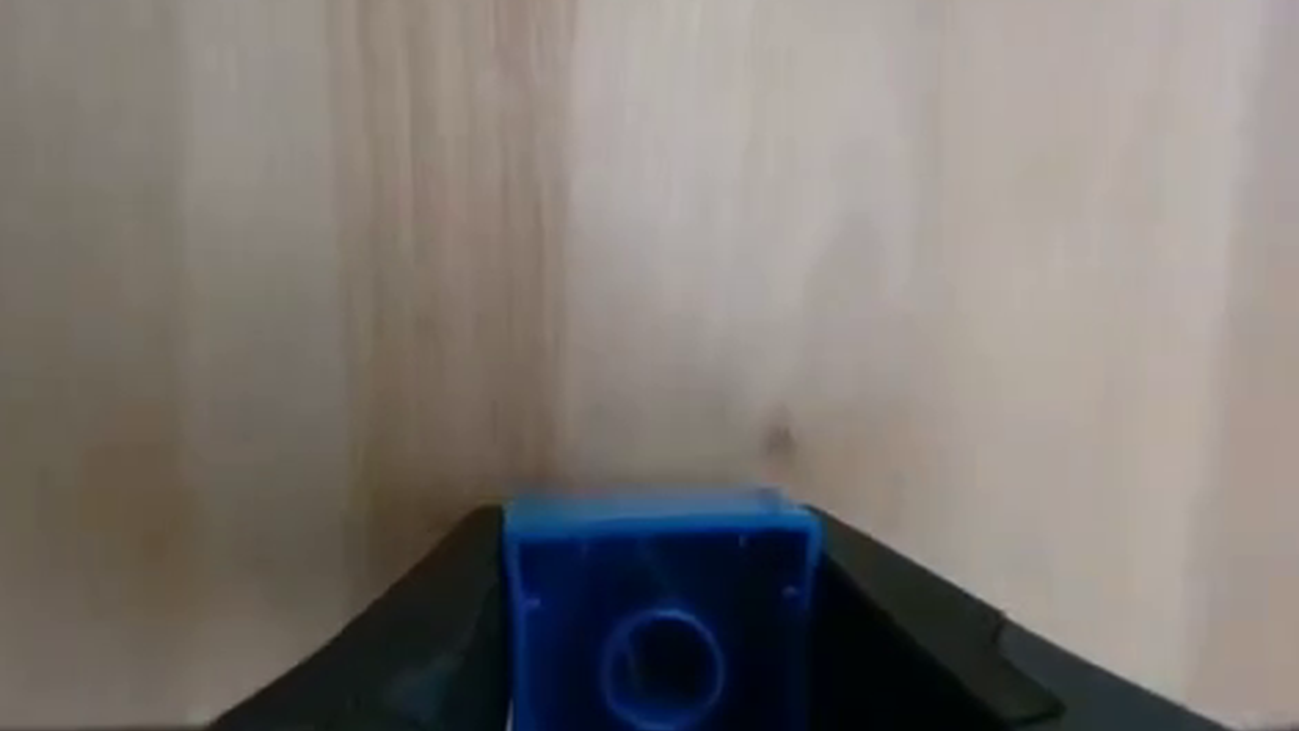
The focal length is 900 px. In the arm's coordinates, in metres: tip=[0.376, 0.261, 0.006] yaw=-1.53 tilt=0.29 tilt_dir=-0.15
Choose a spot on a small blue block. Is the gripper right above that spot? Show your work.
Small blue block: pixel (663, 657)
Going straight down, the gripper lands at: (644, 565)
Gap right in the image: about -0.001 m
Gap up in the image: about -0.004 m
Image right, in the arm's axes = (cos(yaw), sin(yaw)) = (cos(-1.53), sin(-1.53)) = (0.041, -0.999)
Image up, in the arm's axes = (-sin(yaw), cos(yaw)) = (0.999, 0.041)
Move = gap right * image right + gap up * image up = -0.001 * (0.041, -0.999) + (-0.004) * (0.999, 0.041) = (-0.004, 0.001) m
New position = tip + move = (0.376, 0.261) + (-0.004, 0.001) = (0.372, 0.262) m
Distance to move = sqrt((-0.004)^2 + 0.001^2) = 0.004 m
Lined up (within 0.02 m)? 0.004 < 0.02, so yes
